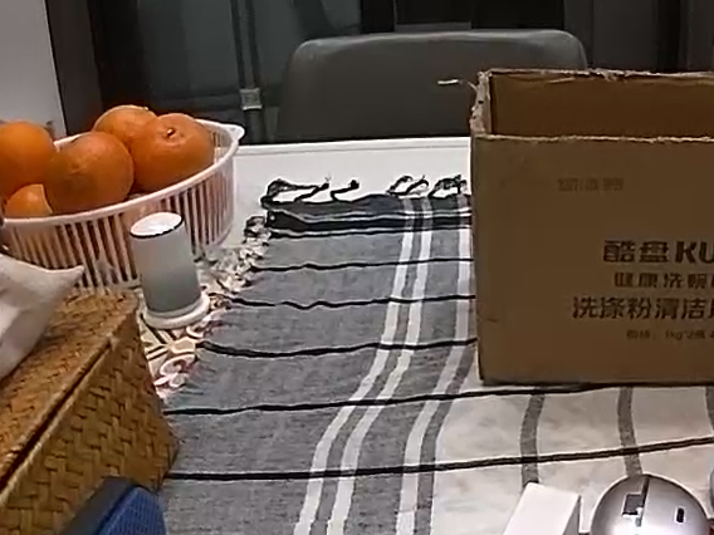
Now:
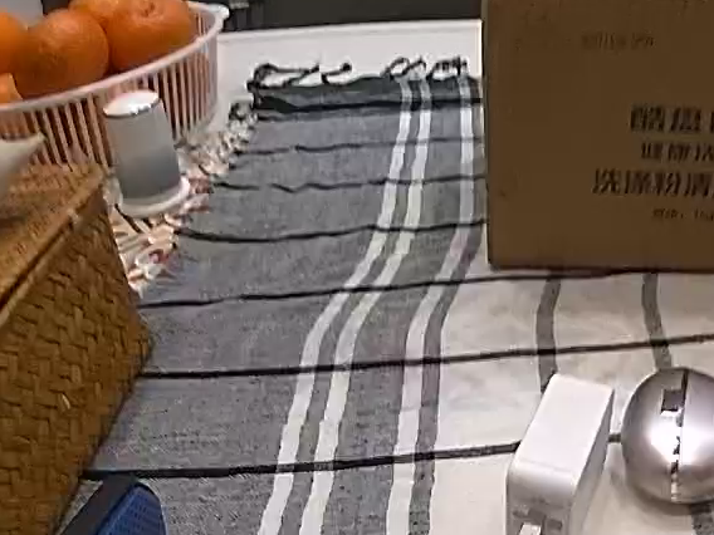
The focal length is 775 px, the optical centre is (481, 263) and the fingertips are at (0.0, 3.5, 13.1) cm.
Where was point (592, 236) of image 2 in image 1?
[573, 355]
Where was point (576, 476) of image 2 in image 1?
out of view
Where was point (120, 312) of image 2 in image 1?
[150, 420]
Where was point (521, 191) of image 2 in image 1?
[507, 317]
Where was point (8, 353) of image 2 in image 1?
[57, 457]
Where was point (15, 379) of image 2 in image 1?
[64, 479]
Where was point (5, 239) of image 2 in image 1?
[51, 355]
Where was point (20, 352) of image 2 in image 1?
[68, 456]
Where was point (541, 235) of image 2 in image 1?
[525, 356]
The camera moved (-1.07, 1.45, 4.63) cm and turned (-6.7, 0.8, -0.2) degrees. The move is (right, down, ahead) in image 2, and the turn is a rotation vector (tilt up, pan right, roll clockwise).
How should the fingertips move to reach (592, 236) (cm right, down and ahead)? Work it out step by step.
Same point in image 1: (573, 355)
Lens distortion: small
Corrected for the turn = (573, 355) rotated by (6.7, -0.8, 0.2) degrees = (561, 264)
Shift in x = 561 - 592 = -31 px
Pixels from centre = 561 - 481 = 80 px
Depth = (focal length * move right - pixels from centre * move ahead) / shift = (775 * (-1.07) - 80 * 4.63) / (-31) = (-829.25 - 370.4) / (-31) = -1199.65 / (-31) = 38.7 cm
Right of the camera = (x - centre x) * depth / focal length = (592 - 481) * 38.7 / 775 = 5.5 cm
Down from the camera = (y - centre y) * depth / focal length = (236 - 263) * 38.7 / 775 = -1.3 cm
Offset = (right, down, depth) - fingertips = (5.5, -1.3, 38.7) - (0.0, 3.5, 13.1) = (5.5, -4.8, 25.6) cm
Is that point where the fingertips would close? no
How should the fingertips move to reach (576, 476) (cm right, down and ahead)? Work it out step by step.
Same point in image 1: out of view, so can't triangulate
Depth by eye: about 23.3 cm
Right of the camera: about 3.0 cm
Down from the camera: about 6.6 cm
Offset = (right, down, depth) - fingertips = (3.0, 6.6, 23.3) - (0.0, 3.5, 13.1) = (3.0, 3.1, 10.2) cm
Is that point where the fingertips would close? no
